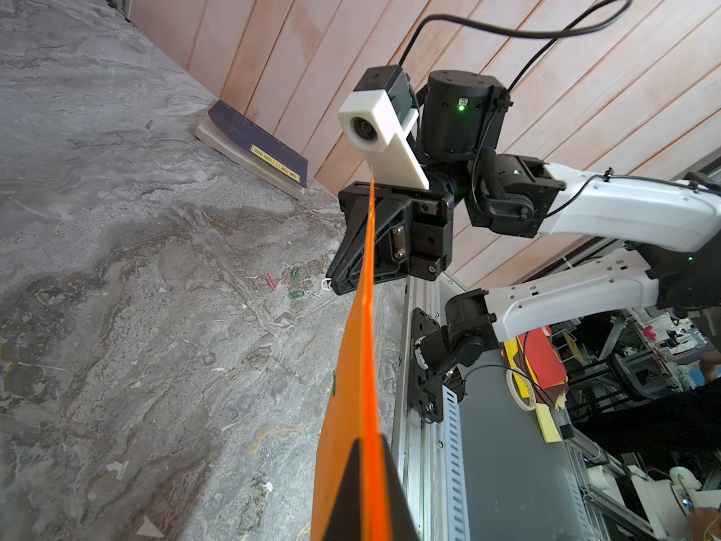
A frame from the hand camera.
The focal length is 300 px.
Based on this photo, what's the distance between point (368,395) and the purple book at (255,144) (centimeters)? 54 centimeters
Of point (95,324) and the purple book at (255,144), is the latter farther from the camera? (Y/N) Y
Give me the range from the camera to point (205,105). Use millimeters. 529 millimeters
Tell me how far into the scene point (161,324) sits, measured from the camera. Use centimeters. 30 centimeters
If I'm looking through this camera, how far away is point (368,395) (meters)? 0.07 meters
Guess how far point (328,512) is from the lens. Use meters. 0.08 meters
